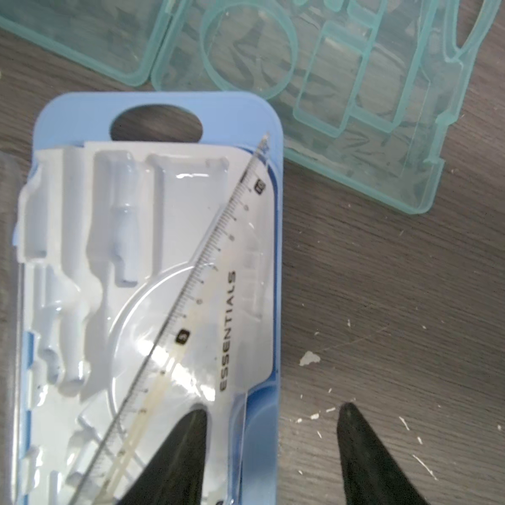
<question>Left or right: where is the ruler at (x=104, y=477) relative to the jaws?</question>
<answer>Looks like left.</answer>
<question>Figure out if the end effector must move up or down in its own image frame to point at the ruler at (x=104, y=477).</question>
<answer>I'd say down.</answer>
